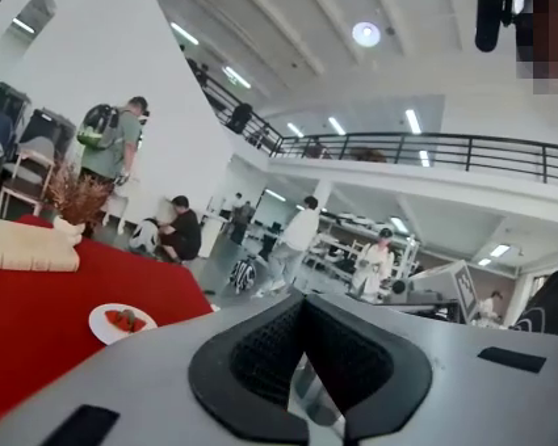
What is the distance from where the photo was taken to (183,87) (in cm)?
265.3

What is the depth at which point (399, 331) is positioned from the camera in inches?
2.50

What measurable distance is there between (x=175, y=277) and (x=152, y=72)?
3.27 metres

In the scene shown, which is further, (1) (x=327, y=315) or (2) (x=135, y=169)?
(2) (x=135, y=169)

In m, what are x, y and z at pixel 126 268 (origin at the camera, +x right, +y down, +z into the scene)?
(-0.518, 0.165, 0.602)

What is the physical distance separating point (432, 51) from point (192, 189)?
5.99m

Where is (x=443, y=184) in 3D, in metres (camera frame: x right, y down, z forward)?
(2.403, -0.513, 2.317)

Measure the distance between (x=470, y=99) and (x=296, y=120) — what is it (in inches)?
181.77

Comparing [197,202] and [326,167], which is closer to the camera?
[197,202]

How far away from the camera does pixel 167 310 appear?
51.9 cm

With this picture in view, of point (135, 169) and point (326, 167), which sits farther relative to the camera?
point (326, 167)

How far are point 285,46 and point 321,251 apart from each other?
5.46 m

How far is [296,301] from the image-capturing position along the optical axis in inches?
4.01

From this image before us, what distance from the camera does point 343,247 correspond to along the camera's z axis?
3454 millimetres

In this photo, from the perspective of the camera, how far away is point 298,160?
4.63 metres

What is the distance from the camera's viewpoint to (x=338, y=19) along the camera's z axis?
118.85 inches

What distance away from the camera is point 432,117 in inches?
129.49
